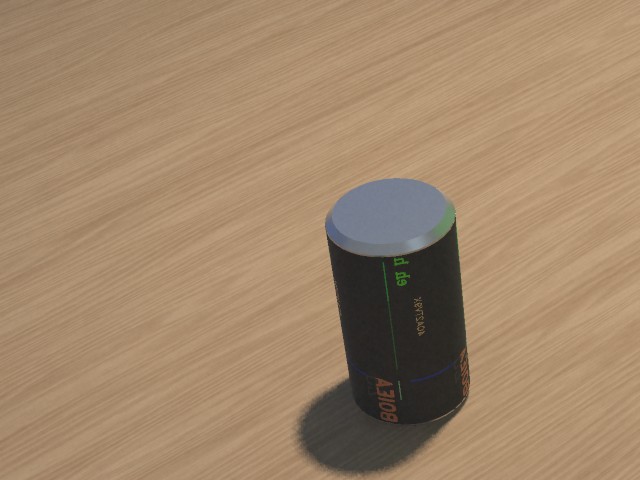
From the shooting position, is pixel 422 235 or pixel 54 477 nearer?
pixel 422 235

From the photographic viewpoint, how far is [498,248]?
80.1 cm

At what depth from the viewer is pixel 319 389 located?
71.6 centimetres

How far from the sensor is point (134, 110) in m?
1.01

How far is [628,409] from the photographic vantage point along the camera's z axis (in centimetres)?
67.1

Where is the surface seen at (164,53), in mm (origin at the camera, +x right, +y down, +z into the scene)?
(-134, -161, 1091)

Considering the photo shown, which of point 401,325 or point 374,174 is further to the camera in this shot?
point 374,174

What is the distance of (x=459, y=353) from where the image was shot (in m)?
0.67

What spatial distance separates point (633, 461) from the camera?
640 millimetres

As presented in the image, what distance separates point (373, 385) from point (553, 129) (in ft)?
1.04

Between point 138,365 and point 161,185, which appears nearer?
point 138,365

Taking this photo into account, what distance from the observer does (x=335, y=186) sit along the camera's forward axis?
2.902 feet

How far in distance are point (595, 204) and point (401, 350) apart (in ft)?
0.79

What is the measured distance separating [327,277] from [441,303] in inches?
6.76

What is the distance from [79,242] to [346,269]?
11.84 inches

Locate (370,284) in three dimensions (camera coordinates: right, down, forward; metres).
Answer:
(0.025, 0.022, 0.625)

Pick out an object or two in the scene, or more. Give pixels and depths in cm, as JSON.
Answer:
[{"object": "can", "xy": [400, 299], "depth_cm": 62.7}]

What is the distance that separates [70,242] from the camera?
87.2cm
